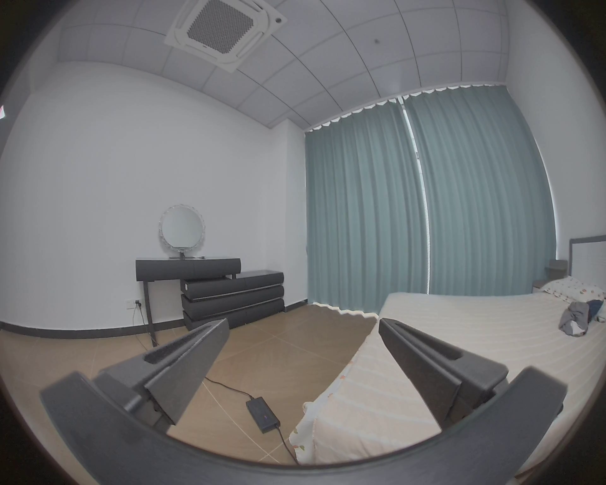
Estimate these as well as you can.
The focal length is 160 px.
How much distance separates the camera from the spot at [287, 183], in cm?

about 229.1 centimetres

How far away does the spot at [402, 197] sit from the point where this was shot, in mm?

about 1699 millimetres

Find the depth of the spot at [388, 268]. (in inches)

about 70.6 inches

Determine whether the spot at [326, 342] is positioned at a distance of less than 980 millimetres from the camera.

no

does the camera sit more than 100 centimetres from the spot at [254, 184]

yes

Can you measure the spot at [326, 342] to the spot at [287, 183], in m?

about 2.056 metres

